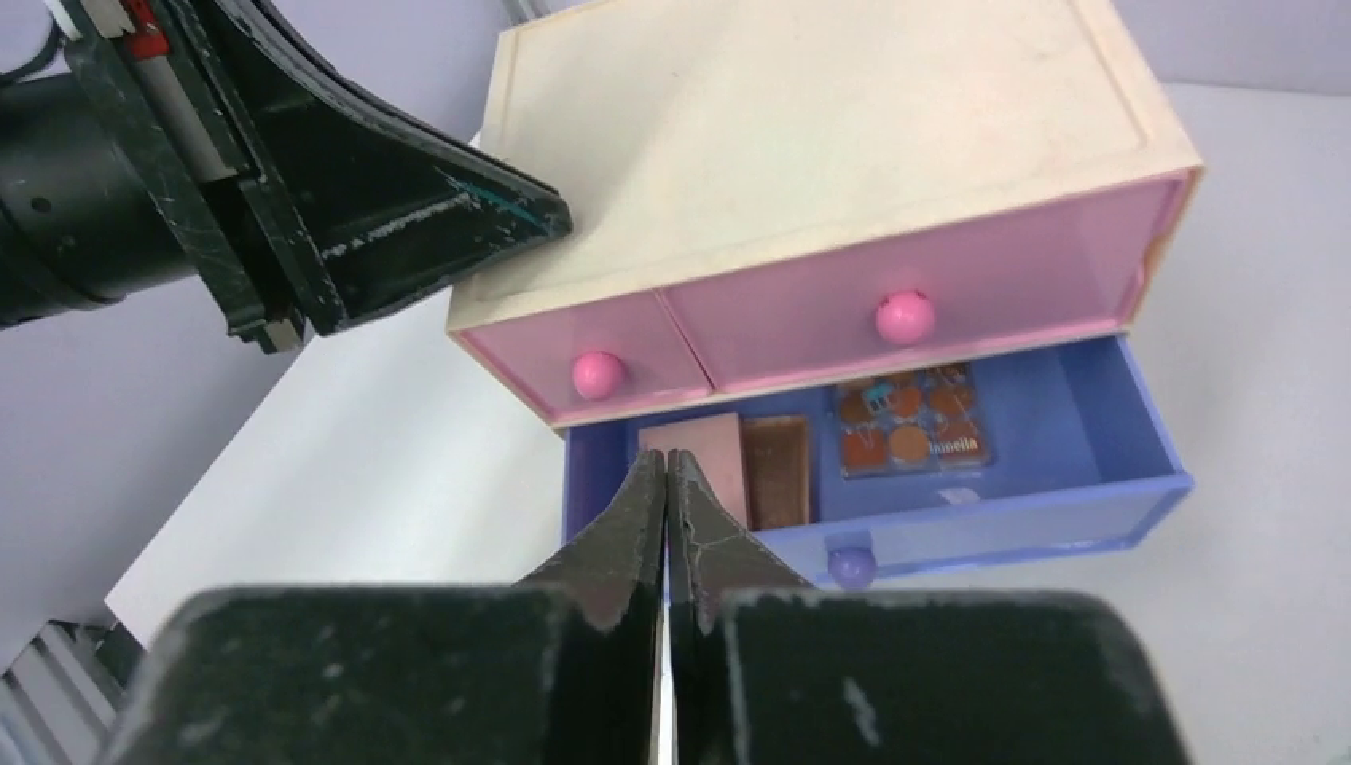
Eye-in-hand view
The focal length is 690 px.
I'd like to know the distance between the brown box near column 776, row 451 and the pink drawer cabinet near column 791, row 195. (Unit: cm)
Just about 16 centimeters.
